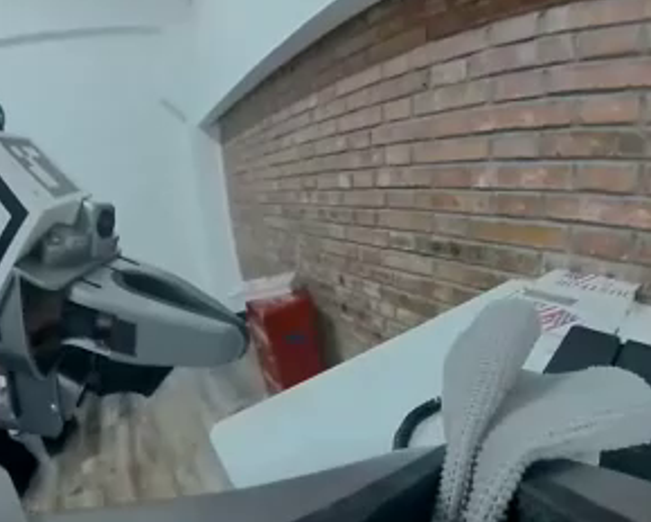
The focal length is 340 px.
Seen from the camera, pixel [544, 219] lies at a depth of 55.2 centimeters.
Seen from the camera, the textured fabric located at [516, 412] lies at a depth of 8.0 centimeters.
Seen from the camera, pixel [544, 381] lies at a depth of 8.7 centimeters.
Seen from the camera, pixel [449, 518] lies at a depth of 6.8 centimeters.
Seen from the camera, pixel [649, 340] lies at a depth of 30.3 centimeters.
